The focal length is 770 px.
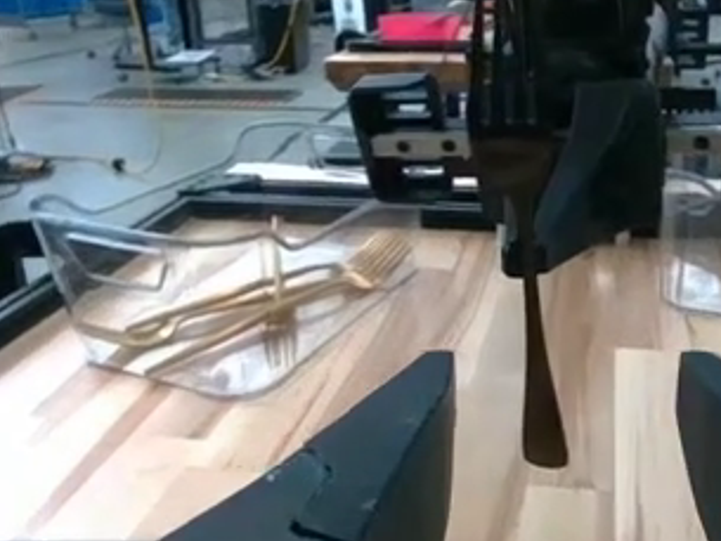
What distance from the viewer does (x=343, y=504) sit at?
6.5 cm

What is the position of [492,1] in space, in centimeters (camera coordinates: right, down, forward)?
(5.1, -10.4, 28.8)

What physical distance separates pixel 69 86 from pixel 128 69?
406 mm

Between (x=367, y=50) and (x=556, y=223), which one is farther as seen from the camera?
(x=367, y=50)

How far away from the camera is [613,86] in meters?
0.26

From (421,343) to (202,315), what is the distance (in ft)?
0.52

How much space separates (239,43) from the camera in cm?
560.9

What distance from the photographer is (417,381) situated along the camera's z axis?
0.09 m

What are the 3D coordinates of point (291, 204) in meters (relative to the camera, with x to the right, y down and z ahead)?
(-0.062, -0.064, 0.760)

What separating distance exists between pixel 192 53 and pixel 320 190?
198.24 inches

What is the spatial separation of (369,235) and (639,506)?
12.72 inches

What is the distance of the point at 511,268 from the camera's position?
0.24 m

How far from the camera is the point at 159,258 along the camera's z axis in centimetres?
45.6

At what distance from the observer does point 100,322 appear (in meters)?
0.53

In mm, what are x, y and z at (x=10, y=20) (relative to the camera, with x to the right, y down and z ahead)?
(-2297, -1684, 5591)

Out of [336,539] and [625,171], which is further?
[625,171]

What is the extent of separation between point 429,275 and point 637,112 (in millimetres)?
374

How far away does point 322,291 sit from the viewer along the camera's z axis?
595mm

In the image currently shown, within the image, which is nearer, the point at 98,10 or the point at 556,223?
the point at 556,223

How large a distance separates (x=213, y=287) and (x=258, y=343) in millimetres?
75

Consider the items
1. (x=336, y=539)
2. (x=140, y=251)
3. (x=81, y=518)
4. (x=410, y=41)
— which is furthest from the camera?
(x=410, y=41)

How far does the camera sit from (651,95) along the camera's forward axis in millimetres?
260

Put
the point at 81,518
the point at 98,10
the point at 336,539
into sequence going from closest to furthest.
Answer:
the point at 336,539 → the point at 81,518 → the point at 98,10
